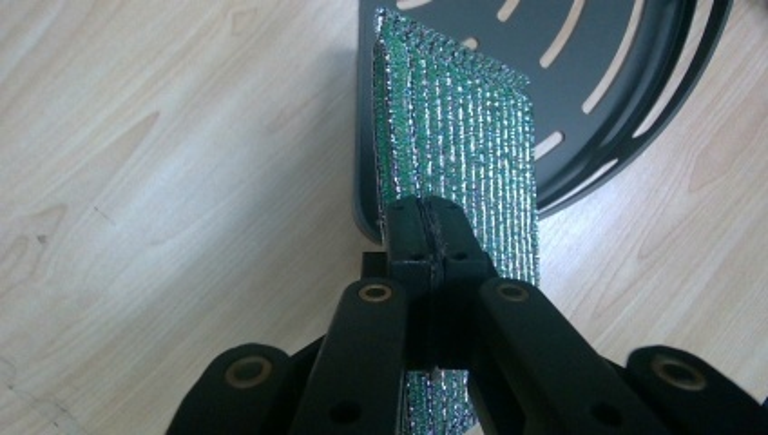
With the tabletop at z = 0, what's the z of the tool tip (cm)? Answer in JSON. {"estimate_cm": 12.2}
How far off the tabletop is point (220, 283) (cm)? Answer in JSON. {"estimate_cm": 0.0}
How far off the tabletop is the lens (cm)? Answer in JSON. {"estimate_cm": 23.4}
